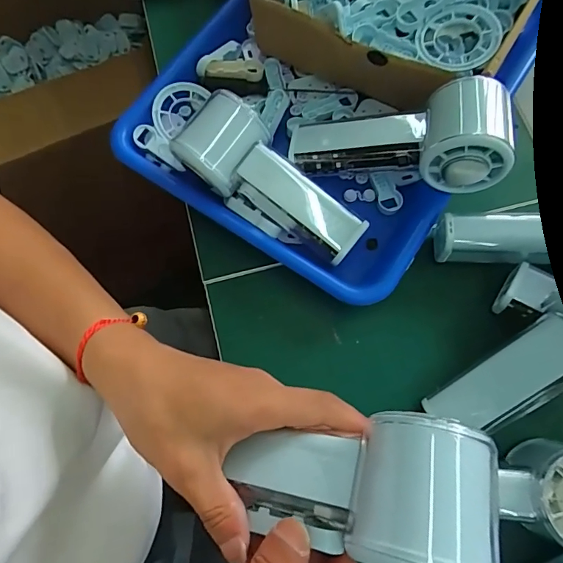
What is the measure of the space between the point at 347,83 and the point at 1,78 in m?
0.71

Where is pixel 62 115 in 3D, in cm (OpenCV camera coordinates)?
(-34.0, -25.7, 66.6)

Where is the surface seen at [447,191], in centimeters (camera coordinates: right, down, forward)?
(12.0, -6.5, 31.1)

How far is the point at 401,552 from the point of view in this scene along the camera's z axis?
0.507 ft

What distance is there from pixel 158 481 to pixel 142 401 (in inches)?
5.13

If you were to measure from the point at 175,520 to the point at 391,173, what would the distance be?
31.8cm

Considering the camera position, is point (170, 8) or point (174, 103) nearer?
point (174, 103)

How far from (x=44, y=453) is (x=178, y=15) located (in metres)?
0.42

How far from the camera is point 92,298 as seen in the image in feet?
0.88

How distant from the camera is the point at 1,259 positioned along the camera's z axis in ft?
0.87

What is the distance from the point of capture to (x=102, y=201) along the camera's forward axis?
25.06 inches

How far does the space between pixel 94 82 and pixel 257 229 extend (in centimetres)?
52.6

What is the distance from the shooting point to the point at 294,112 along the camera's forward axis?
36.5 cm

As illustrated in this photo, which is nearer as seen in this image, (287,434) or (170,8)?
(287,434)

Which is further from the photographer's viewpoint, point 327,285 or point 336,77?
point 336,77

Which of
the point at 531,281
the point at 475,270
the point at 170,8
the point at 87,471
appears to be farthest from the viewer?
the point at 170,8

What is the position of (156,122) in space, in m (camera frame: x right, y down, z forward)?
(-0.101, -0.130, 0.350)

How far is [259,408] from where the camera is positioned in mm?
206

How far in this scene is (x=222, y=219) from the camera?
0.32 metres

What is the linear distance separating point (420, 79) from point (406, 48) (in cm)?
2.5

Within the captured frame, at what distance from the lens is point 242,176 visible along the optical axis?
312mm

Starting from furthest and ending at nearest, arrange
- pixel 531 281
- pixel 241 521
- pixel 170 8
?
pixel 170 8 > pixel 531 281 > pixel 241 521

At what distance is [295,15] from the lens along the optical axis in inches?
12.26
